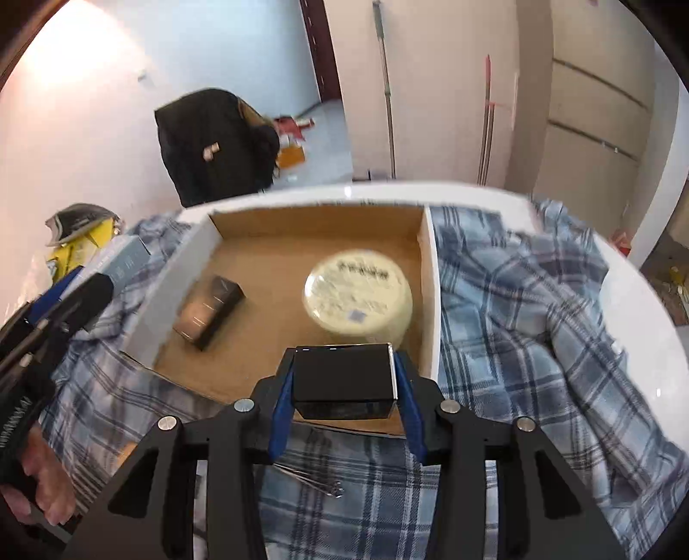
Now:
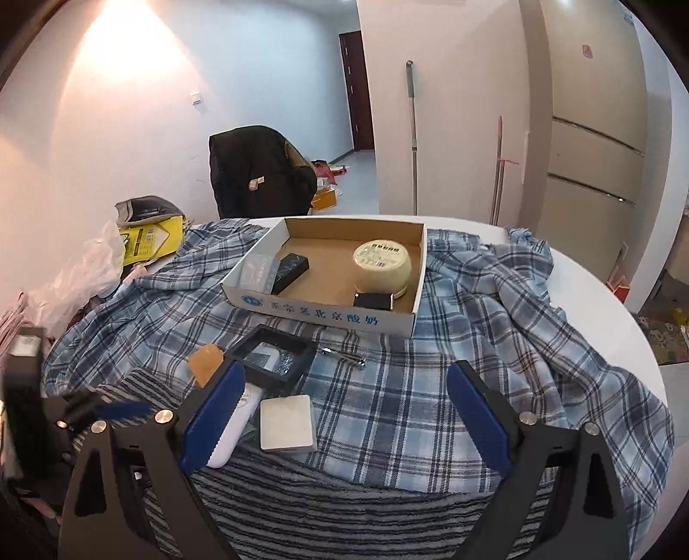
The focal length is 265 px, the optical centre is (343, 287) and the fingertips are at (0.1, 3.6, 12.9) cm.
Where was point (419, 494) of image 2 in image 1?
out of view
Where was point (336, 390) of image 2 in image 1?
[304, 526]
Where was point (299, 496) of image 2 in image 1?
out of view
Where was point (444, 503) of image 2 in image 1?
out of view
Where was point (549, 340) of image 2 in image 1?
[614, 422]
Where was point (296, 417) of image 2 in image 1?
out of view
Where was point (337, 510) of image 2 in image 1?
out of view
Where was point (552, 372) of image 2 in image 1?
[609, 474]
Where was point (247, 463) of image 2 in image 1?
out of view
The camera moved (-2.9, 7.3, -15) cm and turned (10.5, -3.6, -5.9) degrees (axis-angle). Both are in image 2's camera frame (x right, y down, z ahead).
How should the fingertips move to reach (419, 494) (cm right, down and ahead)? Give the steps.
Same point in image 1: out of view, so can't triangulate
Depth by eye ≈ 14.5 cm
Right of the camera ≈ 5.6 cm
Down from the camera ≈ 15.2 cm
From the fingertips = (right, down, depth) − fingertips = (5.6, 15.2, 14.5) − (0.1, 3.6, 12.9) = (5.5, 11.6, 1.6) cm
Between the fingers? no
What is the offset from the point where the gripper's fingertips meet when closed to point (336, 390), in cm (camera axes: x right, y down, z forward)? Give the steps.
Same point in image 1: (304, 526)
Lens distortion: too large to triangulate
Depth by eye ≈ 24.1 cm
Right of the camera ≈ -0.6 cm
Down from the camera ≈ 9.8 cm
From the fingertips = (right, down, depth) − fingertips = (-0.6, 9.8, 24.1) − (0.1, 3.6, 12.9) = (-0.7, 6.2, 11.2) cm
Between the fingers? no
